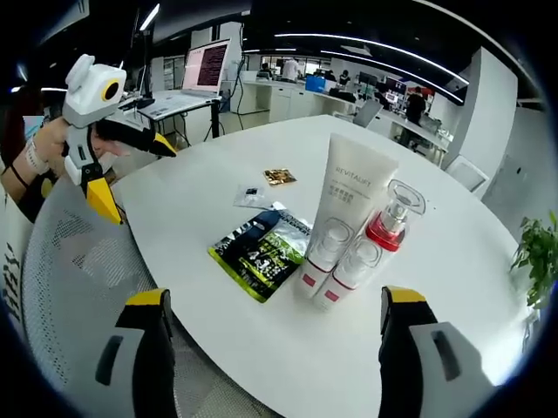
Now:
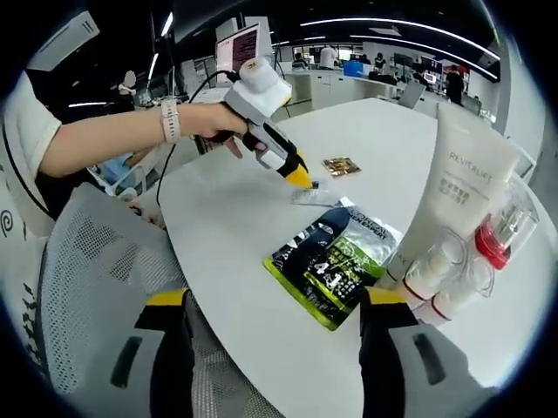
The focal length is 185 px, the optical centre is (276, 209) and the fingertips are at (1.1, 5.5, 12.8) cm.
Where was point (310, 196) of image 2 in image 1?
[249, 200]
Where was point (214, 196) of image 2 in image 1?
[169, 196]
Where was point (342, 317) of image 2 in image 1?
[269, 293]
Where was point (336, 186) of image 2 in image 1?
[272, 193]
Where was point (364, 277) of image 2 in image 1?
[289, 263]
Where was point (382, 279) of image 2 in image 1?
[303, 265]
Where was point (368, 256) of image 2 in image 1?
[292, 247]
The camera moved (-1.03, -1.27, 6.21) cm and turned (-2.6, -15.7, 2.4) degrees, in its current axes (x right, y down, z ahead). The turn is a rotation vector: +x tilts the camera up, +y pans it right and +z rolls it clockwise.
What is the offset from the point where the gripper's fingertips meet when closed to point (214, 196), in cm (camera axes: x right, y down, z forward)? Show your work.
Same point in image 1: (169, 196)
Lens distortion: too large to triangulate
Depth ≈ 32.5 cm
Right of the camera ≈ -11.4 cm
Down from the camera ≈ -2.4 cm
From the fingertips = (right, down, depth) - fingertips = (-11.4, -2.4, 32.5) - (1.1, 5.5, 12.8) = (-12.5, -7.9, 19.7) cm
Between the fingers? no
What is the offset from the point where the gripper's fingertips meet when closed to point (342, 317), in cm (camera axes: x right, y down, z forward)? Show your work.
Same point in image 1: (269, 293)
Lens distortion: too large to triangulate
Depth ≈ 15.4 cm
Right of the camera ≈ 6.6 cm
Down from the camera ≈ 10.9 cm
From the fingertips = (right, down, depth) - fingertips = (6.6, 10.9, 15.4) - (1.1, 5.5, 12.8) = (5.5, 5.4, 2.6) cm
Between the fingers? no
